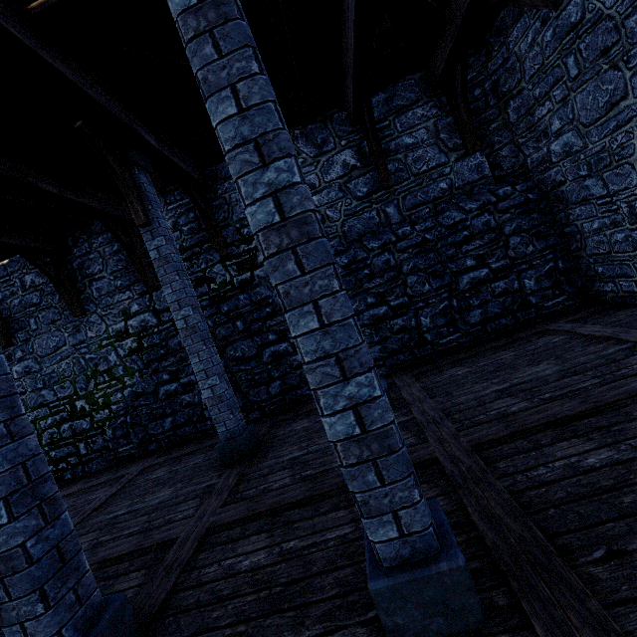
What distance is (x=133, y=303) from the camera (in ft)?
26.4

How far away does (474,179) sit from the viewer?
7008 millimetres

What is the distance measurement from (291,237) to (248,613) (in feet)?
8.71

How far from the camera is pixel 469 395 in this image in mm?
4457

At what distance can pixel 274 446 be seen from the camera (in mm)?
5344

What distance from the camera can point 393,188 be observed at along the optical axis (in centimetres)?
718

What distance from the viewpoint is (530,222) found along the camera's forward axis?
6.60 meters

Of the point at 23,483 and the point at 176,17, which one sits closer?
the point at 176,17

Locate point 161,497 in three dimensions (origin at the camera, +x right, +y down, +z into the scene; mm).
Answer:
(-2459, 2802, 4996)

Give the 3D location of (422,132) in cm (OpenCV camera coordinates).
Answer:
(230, -411, 705)

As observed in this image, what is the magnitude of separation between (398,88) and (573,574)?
8.39m

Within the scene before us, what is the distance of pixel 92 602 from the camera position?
2254 millimetres

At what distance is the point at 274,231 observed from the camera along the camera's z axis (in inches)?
67.4

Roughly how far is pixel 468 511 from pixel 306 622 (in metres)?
1.38

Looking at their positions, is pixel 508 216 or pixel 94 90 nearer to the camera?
pixel 94 90

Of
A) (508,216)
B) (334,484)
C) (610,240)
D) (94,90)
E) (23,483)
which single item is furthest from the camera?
(508,216)

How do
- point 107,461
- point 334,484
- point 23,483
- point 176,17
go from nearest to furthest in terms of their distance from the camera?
1. point 176,17
2. point 23,483
3. point 334,484
4. point 107,461

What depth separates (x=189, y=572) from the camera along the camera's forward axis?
9.77 ft

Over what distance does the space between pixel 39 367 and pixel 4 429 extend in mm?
8189

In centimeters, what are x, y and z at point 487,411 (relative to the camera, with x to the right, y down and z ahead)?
(205, 113, 386)

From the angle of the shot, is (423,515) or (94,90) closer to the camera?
(423,515)

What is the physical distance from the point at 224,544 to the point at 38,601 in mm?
1529

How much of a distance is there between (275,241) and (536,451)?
2.93 metres
